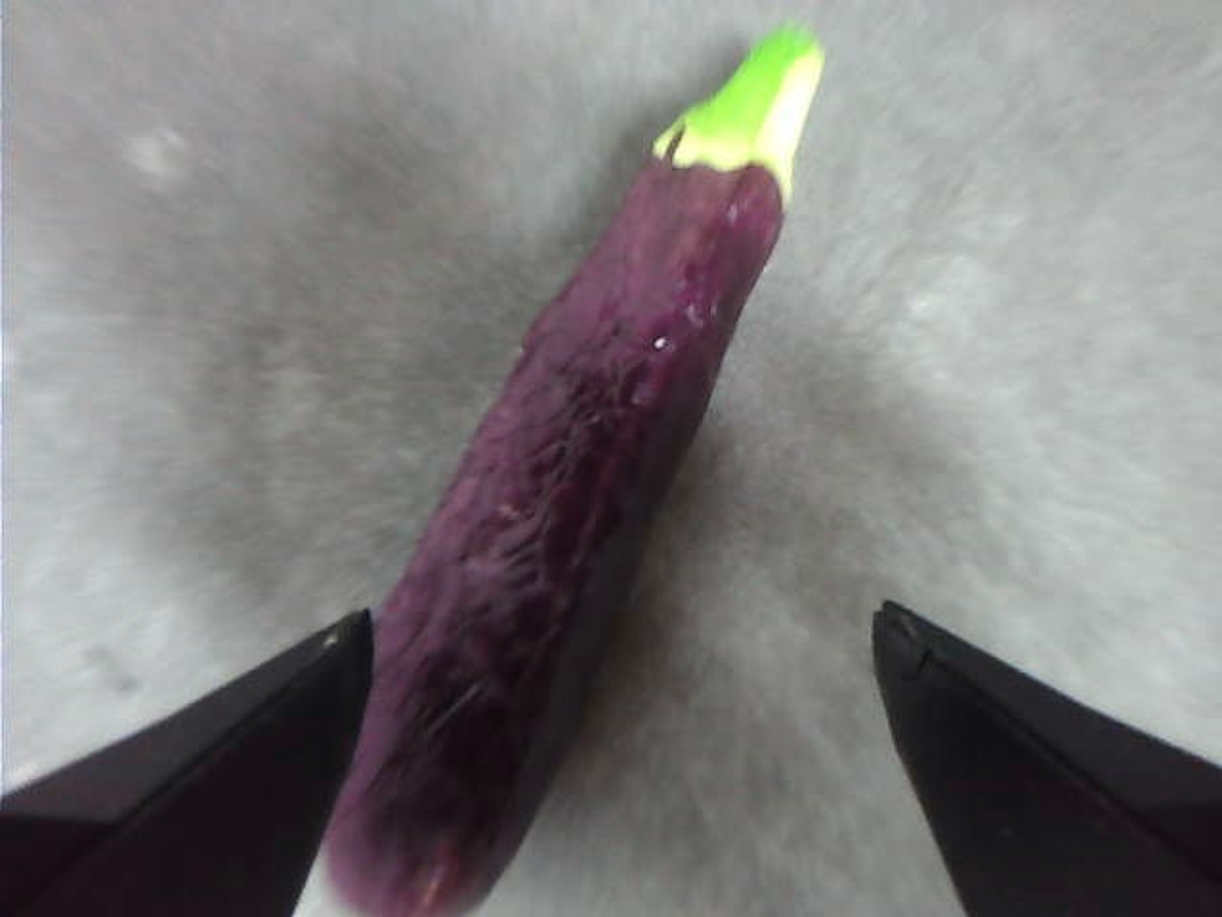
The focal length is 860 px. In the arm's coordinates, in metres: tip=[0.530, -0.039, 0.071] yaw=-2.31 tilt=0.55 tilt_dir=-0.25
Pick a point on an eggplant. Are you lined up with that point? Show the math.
Eggplant: pixel (573, 518)
Where the gripper would land: (691, 617)
Offset right in the picture: about -0.013 m
Offset up in the picture: about 0.019 m
Picture right, in the arm's axes = (cos(yaw), sin(yaw)) = (cos(-2.31), sin(-2.31)) = (-0.674, -0.739)
Picture up, in the arm's axes = (-sin(yaw), cos(yaw)) = (0.739, -0.674)
Move = offset right * picture right + offset up * picture up = -0.013 * (-0.674, -0.739) + 0.019 * (0.739, -0.674) = (0.023, -0.003) m
Target = tip + move = (0.530, -0.039) + (0.023, -0.003) = (0.553, -0.042) m
Length of the move = sqrt(0.023^2 + (-0.003)^2) = 0.023 m
Lined up (within 0.02 m)? 0.023 >= 0.02, so no
